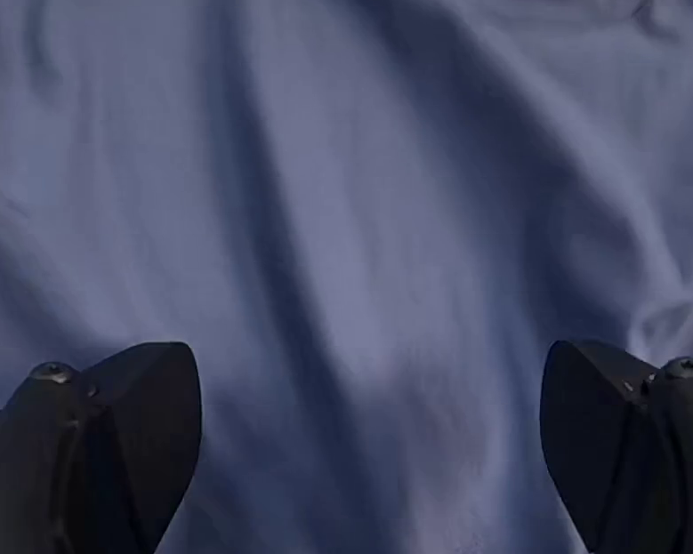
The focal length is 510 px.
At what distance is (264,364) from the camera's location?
0.445 ft

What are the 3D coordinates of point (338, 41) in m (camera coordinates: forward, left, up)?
(0.167, 0.003, 0.084)

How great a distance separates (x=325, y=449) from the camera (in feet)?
0.451

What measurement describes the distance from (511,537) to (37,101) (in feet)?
0.673

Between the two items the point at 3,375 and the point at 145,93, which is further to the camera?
the point at 145,93

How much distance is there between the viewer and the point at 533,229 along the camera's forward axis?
0.158m

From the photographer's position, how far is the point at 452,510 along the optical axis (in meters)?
0.135

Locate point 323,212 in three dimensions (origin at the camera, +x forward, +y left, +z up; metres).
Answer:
(0.150, 0.007, 0.019)

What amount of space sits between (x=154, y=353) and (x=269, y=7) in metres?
0.131

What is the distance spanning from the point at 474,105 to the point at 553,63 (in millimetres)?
48

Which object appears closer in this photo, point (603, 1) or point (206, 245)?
point (206, 245)

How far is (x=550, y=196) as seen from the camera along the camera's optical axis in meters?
0.156

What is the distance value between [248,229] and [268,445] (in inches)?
2.43

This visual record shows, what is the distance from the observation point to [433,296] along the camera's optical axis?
0.152 meters

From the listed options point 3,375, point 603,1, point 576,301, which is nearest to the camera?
point 3,375

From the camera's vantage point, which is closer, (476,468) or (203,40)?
(476,468)

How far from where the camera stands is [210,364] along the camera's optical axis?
0.134 meters

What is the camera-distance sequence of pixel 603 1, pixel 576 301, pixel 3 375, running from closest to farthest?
pixel 3 375 → pixel 576 301 → pixel 603 1

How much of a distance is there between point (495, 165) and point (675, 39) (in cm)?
13.0

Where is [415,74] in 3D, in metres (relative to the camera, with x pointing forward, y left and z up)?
(0.166, -0.025, 0.071)

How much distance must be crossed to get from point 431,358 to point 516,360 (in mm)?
27

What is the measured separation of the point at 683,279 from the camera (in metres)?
0.156

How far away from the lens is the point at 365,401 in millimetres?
138
